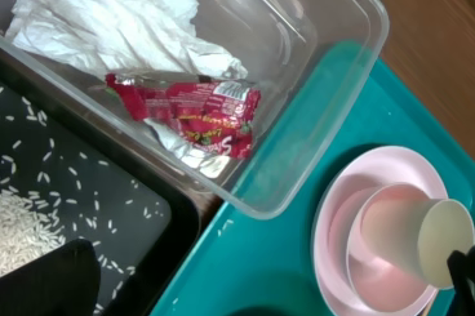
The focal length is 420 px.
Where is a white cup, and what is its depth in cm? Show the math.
Location: (416, 230)
Endpoints: (398, 268), (434, 199)
Size in the image = sqrt((434 - 398)^2 + (268 - 199)^2) = 78 px
True size ≈ 6.6 cm
Depth = focal length * true size / size in the image = 420 * 6.6 / 78 = 35.5 cm
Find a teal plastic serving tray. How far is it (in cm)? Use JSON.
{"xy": [243, 283], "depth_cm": 36.2}
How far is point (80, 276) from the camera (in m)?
0.088
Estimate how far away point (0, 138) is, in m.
0.275
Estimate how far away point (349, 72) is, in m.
0.314
